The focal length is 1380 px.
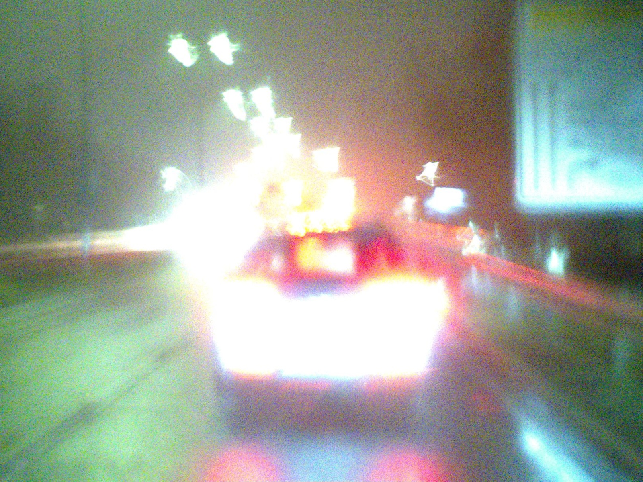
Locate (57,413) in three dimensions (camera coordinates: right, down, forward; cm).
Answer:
(-208, 135, 1083)

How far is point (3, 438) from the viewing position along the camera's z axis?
377 inches

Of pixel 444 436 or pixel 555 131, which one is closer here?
pixel 444 436

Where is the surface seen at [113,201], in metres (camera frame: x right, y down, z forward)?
(-5.69, -1.07, 37.63)

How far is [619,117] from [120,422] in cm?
1284

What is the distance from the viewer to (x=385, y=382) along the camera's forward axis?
9.70 metres

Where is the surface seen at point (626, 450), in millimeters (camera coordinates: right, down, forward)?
(2017, 1373, 9117)

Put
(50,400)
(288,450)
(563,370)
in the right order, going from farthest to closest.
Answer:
(563,370) → (50,400) → (288,450)

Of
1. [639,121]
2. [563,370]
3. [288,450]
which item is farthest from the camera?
[639,121]

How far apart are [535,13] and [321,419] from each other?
1269 cm

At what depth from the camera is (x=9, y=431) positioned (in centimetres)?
979

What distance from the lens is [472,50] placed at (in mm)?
21340

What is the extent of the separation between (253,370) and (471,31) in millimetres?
12683

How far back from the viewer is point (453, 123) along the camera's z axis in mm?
21582

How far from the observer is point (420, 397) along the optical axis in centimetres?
980

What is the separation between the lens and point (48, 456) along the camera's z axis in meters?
8.90

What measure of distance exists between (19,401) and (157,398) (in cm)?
115

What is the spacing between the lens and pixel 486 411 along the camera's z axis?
11.0 metres

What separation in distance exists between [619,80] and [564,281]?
6.23 m

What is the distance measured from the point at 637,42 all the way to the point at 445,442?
43.3ft

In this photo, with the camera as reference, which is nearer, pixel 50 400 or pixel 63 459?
pixel 63 459

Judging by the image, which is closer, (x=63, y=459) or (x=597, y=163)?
(x=63, y=459)

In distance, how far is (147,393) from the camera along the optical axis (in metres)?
11.9
